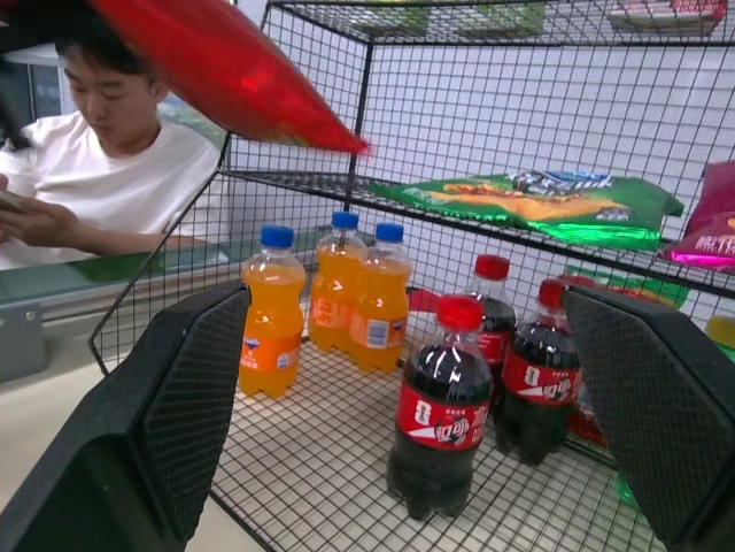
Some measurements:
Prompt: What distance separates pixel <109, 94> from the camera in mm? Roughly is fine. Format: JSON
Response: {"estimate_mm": 747}

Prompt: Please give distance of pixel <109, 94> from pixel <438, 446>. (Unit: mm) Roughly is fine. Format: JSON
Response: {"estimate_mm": 772}

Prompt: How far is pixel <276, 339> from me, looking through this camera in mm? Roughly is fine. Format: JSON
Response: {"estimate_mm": 405}

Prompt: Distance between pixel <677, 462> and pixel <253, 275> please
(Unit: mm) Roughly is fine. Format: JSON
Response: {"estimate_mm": 362}

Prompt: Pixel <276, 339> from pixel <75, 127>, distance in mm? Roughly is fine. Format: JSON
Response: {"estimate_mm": 757}

